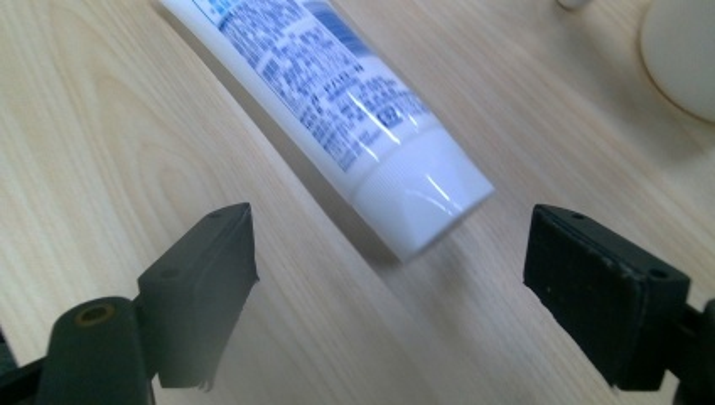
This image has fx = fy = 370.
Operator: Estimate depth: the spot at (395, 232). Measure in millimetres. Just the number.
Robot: 106
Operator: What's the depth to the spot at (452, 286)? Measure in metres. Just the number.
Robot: 0.133
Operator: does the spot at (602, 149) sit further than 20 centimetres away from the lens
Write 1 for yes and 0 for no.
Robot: 0
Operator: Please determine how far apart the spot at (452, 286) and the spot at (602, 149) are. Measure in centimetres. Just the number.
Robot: 8.5
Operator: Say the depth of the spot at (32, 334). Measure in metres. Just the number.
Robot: 0.124
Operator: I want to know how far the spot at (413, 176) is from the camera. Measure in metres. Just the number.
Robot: 0.102
